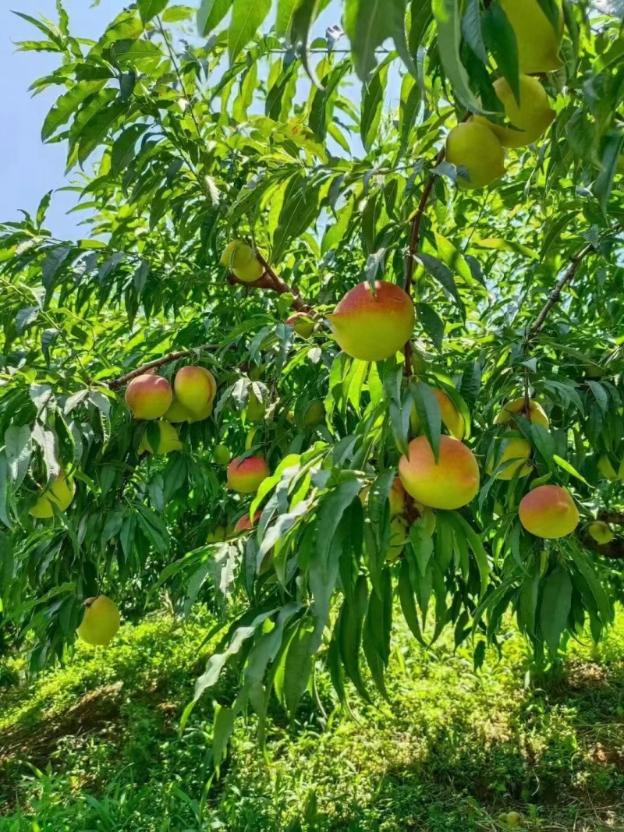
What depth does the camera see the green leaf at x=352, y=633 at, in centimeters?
Approximately 77.5 cm.
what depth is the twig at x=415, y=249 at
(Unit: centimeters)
Approximately 84.2 cm.
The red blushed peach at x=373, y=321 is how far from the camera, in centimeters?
Approximately 81.6 cm.
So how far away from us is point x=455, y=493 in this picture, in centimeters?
Approximately 80.7 cm.
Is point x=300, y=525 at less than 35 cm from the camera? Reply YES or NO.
NO.
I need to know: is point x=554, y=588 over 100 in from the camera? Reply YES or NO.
NO.
